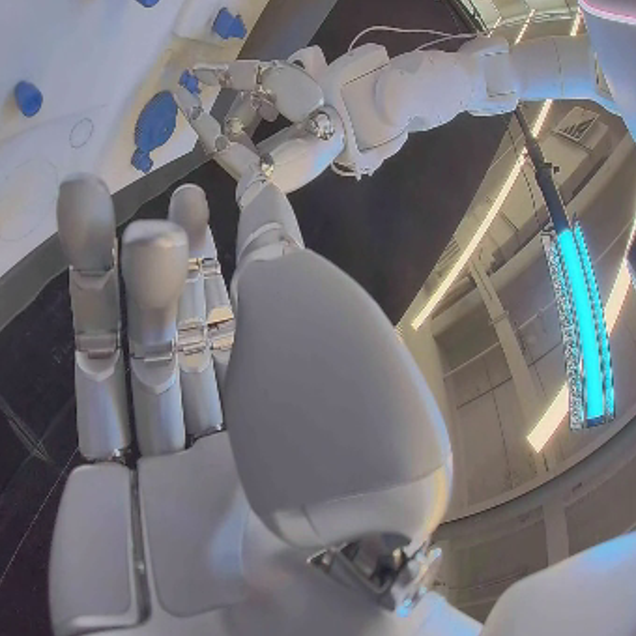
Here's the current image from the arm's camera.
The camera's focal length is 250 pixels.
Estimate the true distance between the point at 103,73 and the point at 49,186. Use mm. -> Best guess: 90 millimeters.
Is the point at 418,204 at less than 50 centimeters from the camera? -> no
